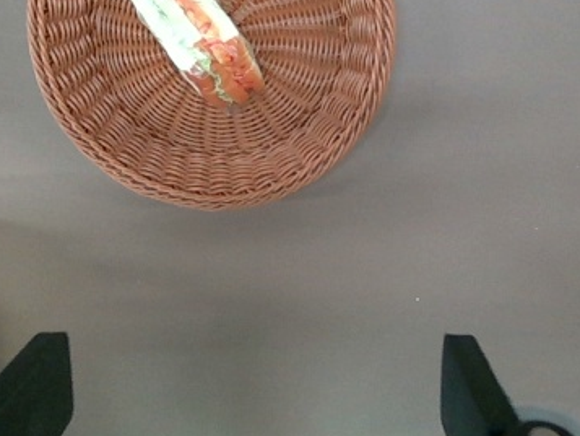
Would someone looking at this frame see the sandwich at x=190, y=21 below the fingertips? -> no
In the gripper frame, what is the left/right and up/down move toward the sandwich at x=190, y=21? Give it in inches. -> 2.8 inches left, then 3.5 inches up
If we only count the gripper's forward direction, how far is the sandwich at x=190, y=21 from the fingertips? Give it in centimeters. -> 30.9 centimeters
